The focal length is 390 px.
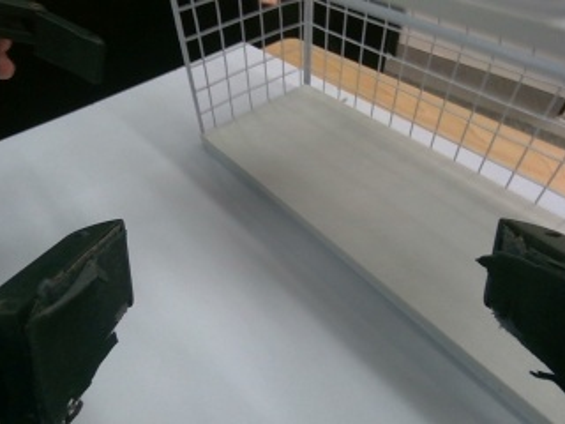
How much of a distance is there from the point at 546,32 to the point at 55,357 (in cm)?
15.9

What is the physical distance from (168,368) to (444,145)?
0.331 meters

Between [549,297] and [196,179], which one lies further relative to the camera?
[196,179]

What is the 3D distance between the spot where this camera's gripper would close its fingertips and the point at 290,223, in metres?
0.226

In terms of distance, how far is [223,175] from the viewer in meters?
0.385

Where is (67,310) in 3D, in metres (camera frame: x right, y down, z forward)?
(-0.037, 0.017, 0.065)

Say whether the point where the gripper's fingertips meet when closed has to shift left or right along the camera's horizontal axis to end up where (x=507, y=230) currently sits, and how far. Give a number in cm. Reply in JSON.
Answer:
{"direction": "right", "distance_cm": 4.4}

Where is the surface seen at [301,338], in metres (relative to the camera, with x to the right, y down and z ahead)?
(0.013, 0.088, 0.267)

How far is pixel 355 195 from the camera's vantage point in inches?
13.31

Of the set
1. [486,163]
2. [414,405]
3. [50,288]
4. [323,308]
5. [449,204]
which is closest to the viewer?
[50,288]

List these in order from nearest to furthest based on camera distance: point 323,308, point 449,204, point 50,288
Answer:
1. point 50,288
2. point 323,308
3. point 449,204

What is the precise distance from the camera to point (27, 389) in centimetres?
5.8

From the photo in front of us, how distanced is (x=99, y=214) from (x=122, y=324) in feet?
0.404

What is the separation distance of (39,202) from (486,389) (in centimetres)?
40.5

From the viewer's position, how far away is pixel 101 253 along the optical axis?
77mm

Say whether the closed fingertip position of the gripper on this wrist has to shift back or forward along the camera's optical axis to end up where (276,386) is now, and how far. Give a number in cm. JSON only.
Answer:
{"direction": "forward", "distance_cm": 13.3}

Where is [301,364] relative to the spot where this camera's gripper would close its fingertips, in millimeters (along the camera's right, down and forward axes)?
(6, 95, 142)

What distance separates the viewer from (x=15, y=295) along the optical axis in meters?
0.058

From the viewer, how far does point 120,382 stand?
25.1 cm

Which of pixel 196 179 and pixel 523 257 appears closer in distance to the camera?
pixel 523 257

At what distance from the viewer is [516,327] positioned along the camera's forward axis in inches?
3.26

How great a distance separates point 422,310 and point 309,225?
0.108m

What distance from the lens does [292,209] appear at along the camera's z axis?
0.331 m

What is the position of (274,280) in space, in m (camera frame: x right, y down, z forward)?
(-0.006, 0.053, 0.300)

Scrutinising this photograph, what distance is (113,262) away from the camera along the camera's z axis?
0.081m

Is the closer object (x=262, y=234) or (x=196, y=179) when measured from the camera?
(x=262, y=234)

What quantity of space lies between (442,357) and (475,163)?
0.204m
